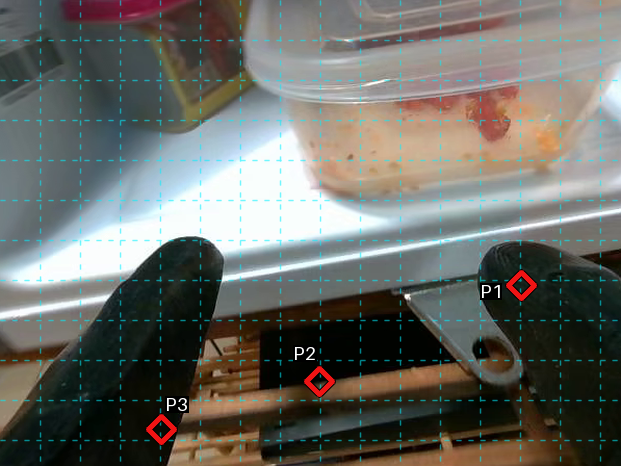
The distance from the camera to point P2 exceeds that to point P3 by 11cm.
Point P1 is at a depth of 8cm.
